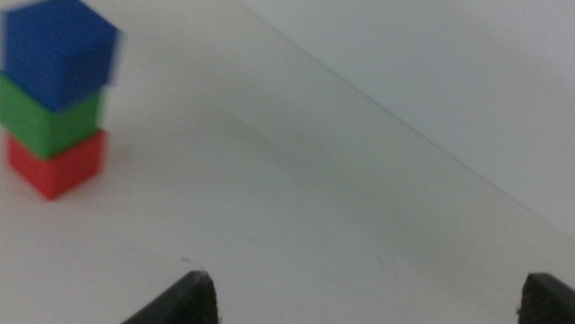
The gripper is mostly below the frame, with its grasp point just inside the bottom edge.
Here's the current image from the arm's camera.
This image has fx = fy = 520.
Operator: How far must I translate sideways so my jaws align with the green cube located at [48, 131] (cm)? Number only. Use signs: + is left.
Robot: +21.2
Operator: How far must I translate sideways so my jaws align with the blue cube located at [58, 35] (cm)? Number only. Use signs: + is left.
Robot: +18.5
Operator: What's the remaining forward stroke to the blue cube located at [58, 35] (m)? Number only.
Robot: 0.235
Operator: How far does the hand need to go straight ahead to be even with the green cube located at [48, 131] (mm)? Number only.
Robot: 249
